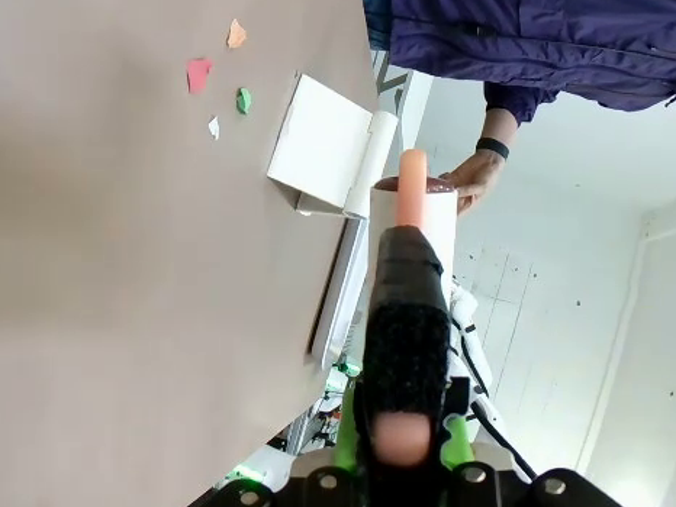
### Compare the depth of point <373, 91> and point <232, 96>. Which is farther?
Point <373, 91>.

### Between point <232, 96> and point <631, 425>, what's the distance? No need to be exact.
136 inches.

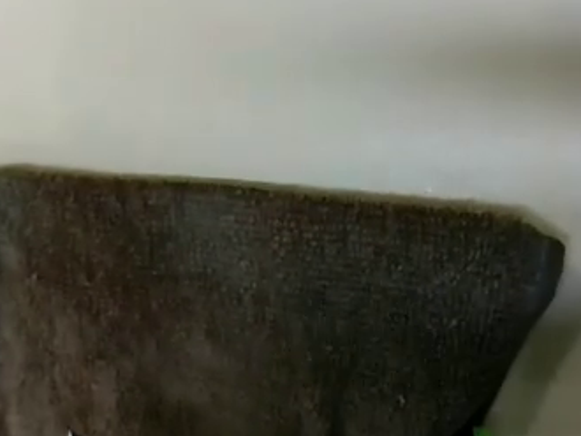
### Between point <46, 241> and point <171, 327>, what's the distance? No need to be exact.
2 inches.

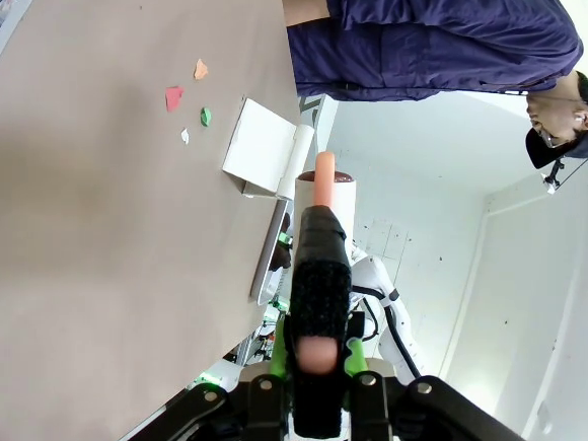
### Between point <428, 327> and point <375, 50>, what's the distance? No need to be exact.
139 inches.

